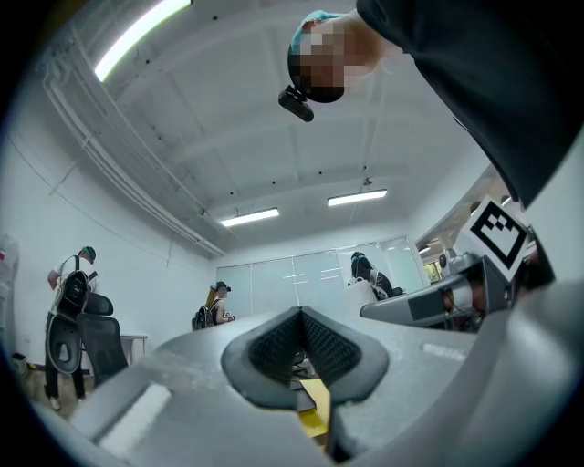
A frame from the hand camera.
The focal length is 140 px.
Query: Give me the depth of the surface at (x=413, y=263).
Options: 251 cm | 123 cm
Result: 251 cm
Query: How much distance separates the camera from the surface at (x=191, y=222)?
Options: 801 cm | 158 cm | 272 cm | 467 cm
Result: 272 cm
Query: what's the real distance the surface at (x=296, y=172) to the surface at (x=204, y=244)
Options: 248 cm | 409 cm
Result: 248 cm
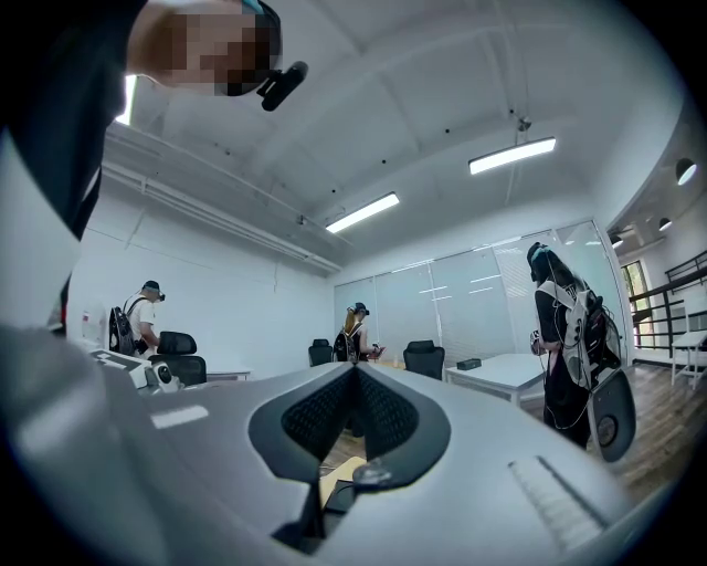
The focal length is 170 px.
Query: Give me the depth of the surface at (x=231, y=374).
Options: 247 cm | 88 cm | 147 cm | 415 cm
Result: 147 cm
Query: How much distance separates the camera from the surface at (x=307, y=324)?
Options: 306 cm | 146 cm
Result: 306 cm
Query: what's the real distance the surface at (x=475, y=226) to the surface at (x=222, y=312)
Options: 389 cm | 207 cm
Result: 389 cm
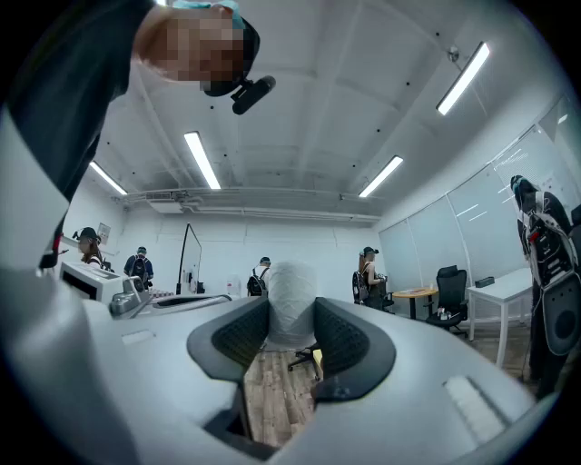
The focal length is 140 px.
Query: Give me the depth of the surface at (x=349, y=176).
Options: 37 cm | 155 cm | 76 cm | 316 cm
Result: 316 cm
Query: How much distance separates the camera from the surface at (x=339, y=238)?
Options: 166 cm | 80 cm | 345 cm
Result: 345 cm
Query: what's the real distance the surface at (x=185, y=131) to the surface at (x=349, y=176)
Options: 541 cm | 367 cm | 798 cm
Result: 367 cm
